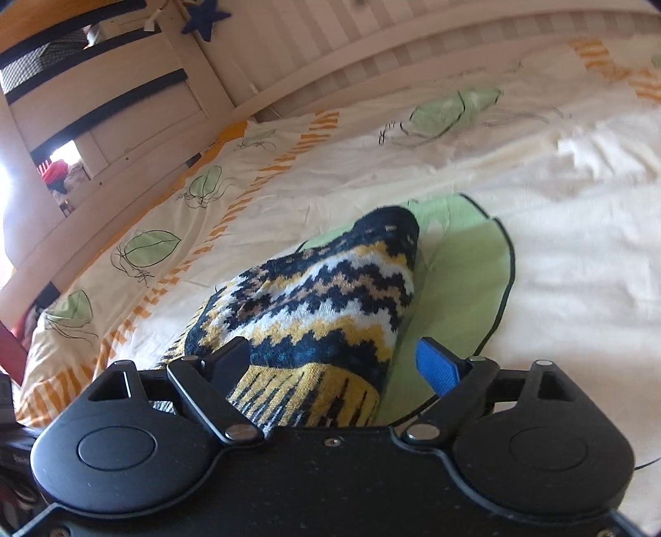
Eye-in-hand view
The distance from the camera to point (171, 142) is 92 cm.
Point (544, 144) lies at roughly 26 cm from the camera.
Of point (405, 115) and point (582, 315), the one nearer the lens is point (582, 315).
